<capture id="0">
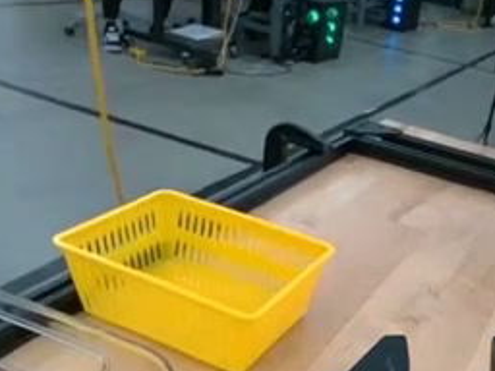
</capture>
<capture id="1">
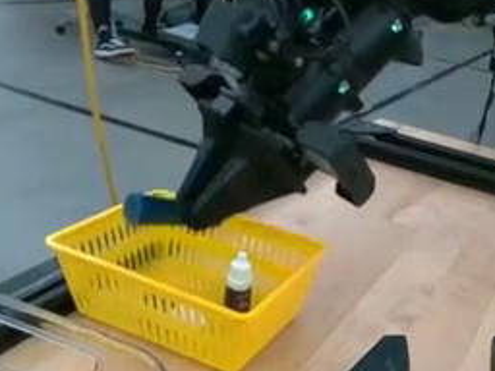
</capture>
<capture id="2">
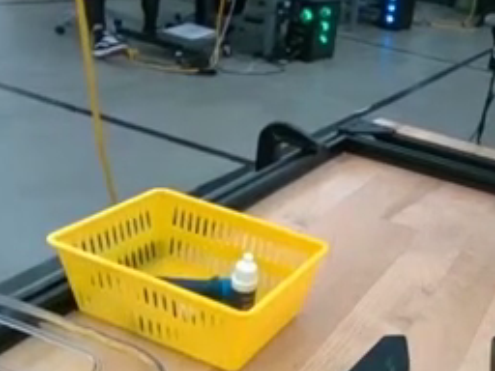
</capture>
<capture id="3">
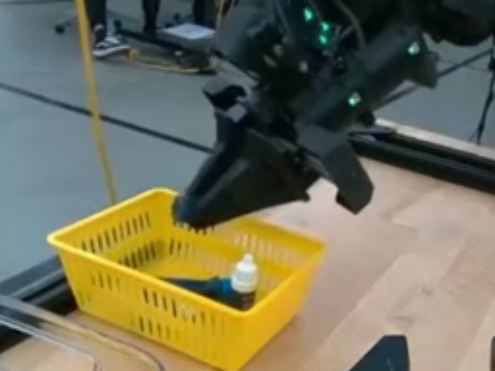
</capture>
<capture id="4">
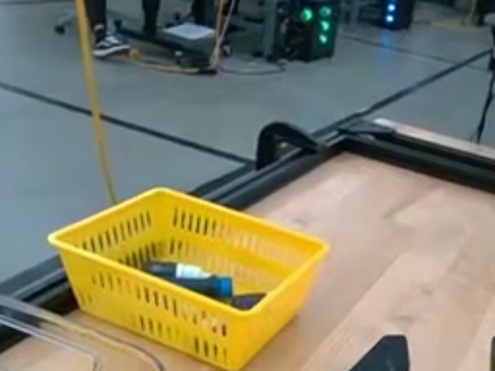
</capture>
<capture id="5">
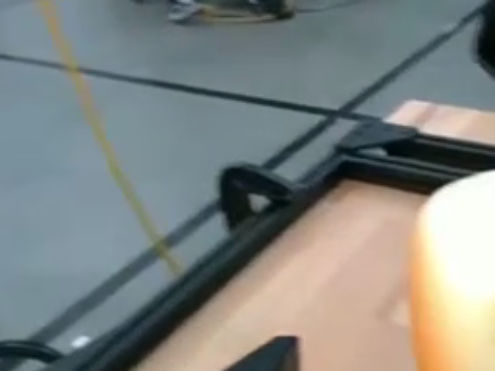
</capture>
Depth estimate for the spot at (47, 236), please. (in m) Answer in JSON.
{"answer_m": 2.21}
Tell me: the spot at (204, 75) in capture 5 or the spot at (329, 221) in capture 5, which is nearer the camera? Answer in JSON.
{"answer": "spot at (329, 221) in capture 5"}
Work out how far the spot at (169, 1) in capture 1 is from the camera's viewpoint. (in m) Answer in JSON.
{"answer_m": 4.63}
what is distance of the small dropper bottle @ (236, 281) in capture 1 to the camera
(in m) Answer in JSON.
{"answer_m": 0.41}
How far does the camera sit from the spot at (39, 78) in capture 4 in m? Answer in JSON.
{"answer_m": 3.87}
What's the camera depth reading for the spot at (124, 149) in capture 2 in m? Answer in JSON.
{"answer_m": 3.02}
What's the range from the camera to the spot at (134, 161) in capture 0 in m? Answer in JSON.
{"answer_m": 2.89}
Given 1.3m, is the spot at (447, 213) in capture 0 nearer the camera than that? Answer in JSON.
{"answer": true}
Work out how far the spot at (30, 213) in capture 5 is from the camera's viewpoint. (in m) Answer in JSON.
{"answer_m": 2.36}
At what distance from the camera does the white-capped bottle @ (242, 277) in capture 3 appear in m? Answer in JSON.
{"answer_m": 0.44}
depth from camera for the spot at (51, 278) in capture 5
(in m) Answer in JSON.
{"answer_m": 1.99}
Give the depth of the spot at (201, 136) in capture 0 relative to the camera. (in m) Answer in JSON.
{"answer_m": 3.24}
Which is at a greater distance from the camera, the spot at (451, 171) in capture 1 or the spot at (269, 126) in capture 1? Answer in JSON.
{"answer": "spot at (451, 171) in capture 1"}
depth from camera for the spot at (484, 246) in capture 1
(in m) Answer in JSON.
{"answer_m": 0.57}
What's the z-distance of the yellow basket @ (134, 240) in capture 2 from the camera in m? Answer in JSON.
{"answer_m": 0.49}
